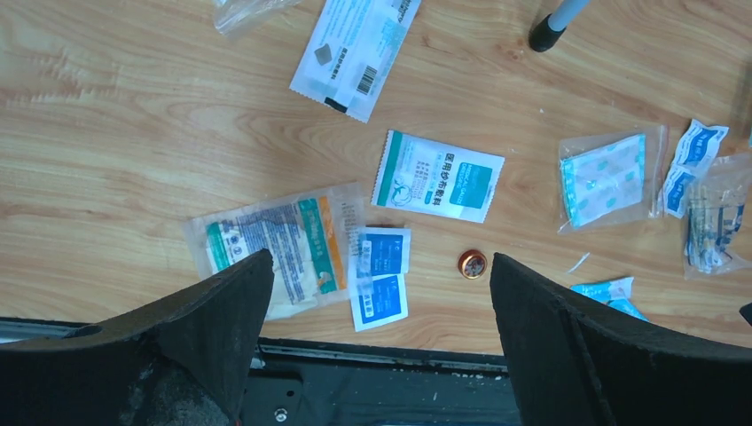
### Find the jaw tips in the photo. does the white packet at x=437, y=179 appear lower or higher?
higher

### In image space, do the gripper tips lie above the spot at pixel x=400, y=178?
no

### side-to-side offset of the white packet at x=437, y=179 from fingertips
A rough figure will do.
0.05 meters right

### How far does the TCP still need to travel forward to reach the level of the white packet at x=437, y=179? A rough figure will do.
roughly 0.14 meters

